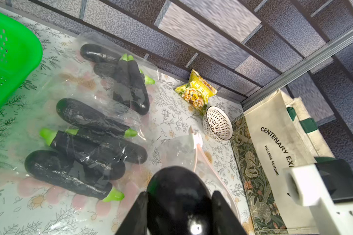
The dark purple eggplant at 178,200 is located 13 mm from the end effector's fingertips.
